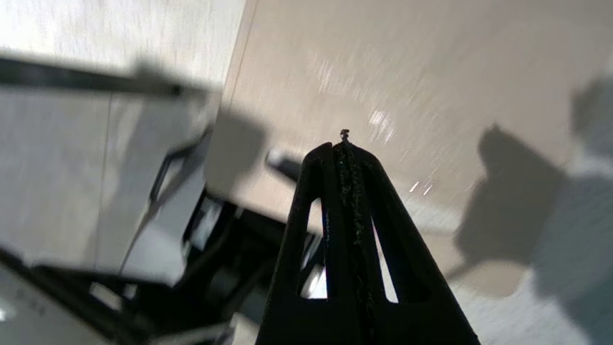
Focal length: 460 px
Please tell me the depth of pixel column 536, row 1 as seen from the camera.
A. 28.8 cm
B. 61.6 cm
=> A.
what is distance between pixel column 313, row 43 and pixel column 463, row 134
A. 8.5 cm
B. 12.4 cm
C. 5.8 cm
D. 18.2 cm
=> B.
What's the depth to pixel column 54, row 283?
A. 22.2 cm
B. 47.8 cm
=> B.
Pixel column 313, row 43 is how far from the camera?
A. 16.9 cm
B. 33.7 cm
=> B.
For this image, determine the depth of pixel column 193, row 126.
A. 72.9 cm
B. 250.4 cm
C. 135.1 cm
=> C.
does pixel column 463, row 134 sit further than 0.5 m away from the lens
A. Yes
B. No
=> B.
